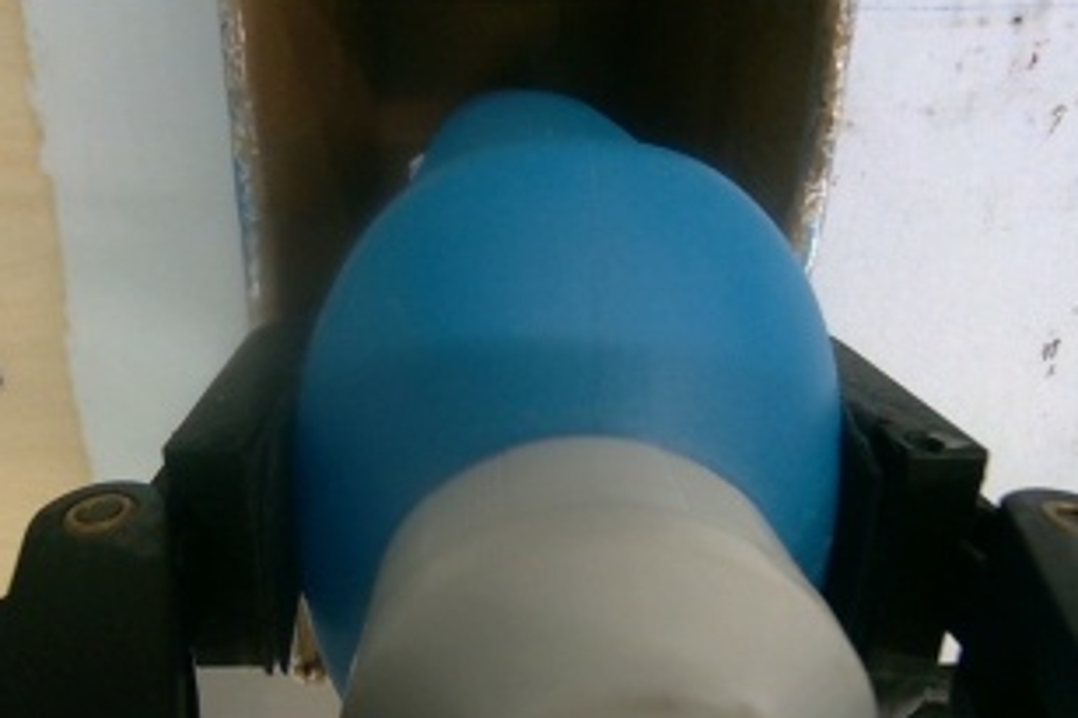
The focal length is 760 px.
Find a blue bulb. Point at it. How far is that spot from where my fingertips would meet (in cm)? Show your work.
Where the fingertips would meet: at (524, 359), depth ≈ 11.2 cm
Blue bulb: at (572, 299), depth ≈ 7.4 cm
Ahead = object depth - fingertip depth = 7.4 - 11.2 = -3.8 cm
Right of the fingertips ≈ 0.1 cm
Down from the fingertips ≈ -0.8 cm
Distance = √(ahead² + right² + down²) = √((-3.8)² + 0.1² + (-0.8)²) = 3.9 cm
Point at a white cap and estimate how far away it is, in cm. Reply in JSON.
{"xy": [596, 604], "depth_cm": 5.1}
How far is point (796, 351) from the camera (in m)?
0.08
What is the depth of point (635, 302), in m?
0.07
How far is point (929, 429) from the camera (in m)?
0.08
